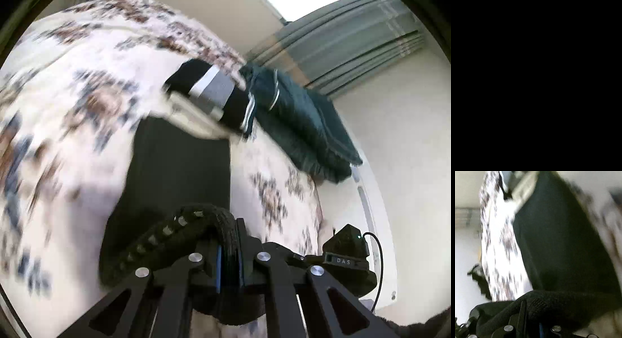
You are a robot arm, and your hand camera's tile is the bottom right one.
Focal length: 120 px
<question>Please tell me the depth of the spot at pixel (476, 209) as seen from the camera. I need it in centimeters. A rough figure will do. Say it as you would aloud.</question>
<answer>One hundred sixty-seven centimetres.</answer>
<question>Please tell me the depth of the spot at pixel (500, 286) as seen from the camera. I need it in centimeters. A rough figure will do. Say it as you would aloud.</question>
<answer>Fifty-seven centimetres.</answer>
<question>Please tell me the depth of the spot at pixel (456, 262) as seen from the camera. I need it in centimeters. A rough figure will do. Say it as you would aloud.</question>
<answer>One hundred fifty-five centimetres.</answer>
<question>Please tell me the depth of the spot at pixel (485, 246) as seen from the camera. I need it in centimeters. A rough figure will do. Say it as you would aloud.</question>
<answer>Eighty-one centimetres.</answer>
<question>Please tell me the depth of the spot at pixel (467, 201) as seen from the camera. I need it in centimeters. A rough figure will do. Say it as you would aloud.</question>
<answer>One hundred forty-nine centimetres.</answer>
